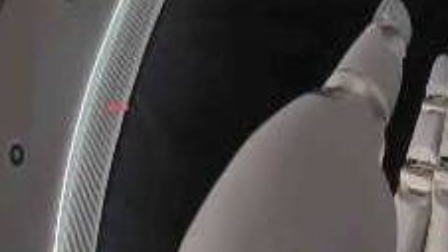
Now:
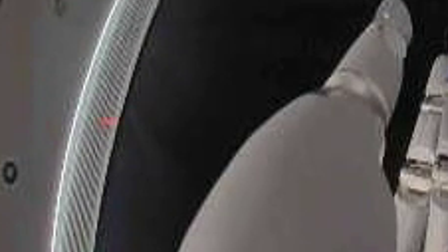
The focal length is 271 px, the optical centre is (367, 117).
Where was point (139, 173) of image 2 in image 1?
[145, 160]
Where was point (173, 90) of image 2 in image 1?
[181, 80]
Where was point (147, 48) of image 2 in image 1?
[156, 37]
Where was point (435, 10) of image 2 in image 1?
[440, 13]
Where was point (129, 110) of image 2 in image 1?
[137, 97]
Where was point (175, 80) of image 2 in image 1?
[183, 70]
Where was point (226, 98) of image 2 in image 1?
[235, 91]
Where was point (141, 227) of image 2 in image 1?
[146, 213]
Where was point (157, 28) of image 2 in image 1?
[166, 18]
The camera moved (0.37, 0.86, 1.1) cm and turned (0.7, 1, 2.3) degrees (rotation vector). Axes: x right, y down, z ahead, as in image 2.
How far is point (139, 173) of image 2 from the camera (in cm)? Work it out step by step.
In image 1: (145, 160)
Lens distortion: too large to triangulate
Depth by eye ≈ 86.1 cm
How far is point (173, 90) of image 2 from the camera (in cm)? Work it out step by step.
In image 1: (181, 80)
Lens distortion: too large to triangulate
Depth by eye ≈ 91.7 cm
